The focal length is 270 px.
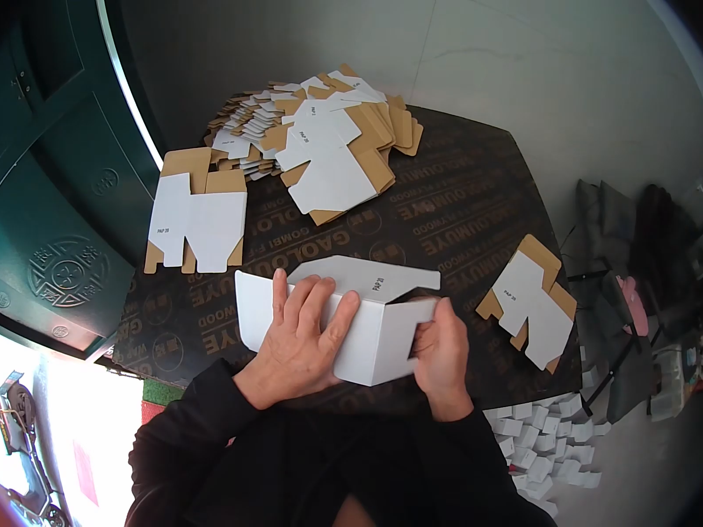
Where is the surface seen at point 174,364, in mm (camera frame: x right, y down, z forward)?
(-273, 155, 329)

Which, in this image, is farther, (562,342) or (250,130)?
(250,130)

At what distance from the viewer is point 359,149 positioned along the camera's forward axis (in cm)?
49.6

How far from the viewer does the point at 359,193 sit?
1.581ft

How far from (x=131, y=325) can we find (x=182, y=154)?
0.34 m

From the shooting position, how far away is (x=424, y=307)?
0.936 feet

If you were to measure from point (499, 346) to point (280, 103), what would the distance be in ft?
2.07

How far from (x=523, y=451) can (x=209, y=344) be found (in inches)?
56.73

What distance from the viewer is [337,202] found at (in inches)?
18.32

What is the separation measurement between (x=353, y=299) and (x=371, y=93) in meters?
0.55

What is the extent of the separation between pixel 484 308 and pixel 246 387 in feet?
1.28

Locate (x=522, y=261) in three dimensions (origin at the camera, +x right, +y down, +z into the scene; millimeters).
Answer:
(353, -5, 478)

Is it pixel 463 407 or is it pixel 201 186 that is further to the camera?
pixel 201 186

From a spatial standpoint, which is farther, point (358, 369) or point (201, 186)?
point (201, 186)

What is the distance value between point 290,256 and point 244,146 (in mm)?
258

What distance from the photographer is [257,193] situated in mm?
490

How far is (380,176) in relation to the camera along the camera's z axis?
1.644ft

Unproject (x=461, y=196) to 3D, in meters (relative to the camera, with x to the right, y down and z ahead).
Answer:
(0.240, -0.146, 0.543)

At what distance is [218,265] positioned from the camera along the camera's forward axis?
41.0 centimetres

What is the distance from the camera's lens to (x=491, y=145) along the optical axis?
2.156 feet

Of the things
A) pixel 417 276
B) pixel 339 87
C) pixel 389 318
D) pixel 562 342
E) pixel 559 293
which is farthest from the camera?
pixel 339 87

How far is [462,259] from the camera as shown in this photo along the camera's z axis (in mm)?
471

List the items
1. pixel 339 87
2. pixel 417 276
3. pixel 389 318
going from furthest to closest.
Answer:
1. pixel 339 87
2. pixel 417 276
3. pixel 389 318
